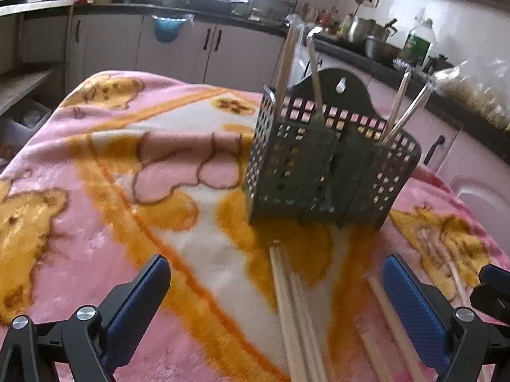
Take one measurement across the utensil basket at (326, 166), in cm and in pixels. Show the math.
Physical span ≈ 17.4 cm
Edge pixels: (329, 221), (338, 69)
Apparent span = √((338 − 329)² + (221 − 69)²) = 152 px
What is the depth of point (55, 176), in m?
0.231
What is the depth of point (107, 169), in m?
0.269
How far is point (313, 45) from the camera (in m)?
0.253
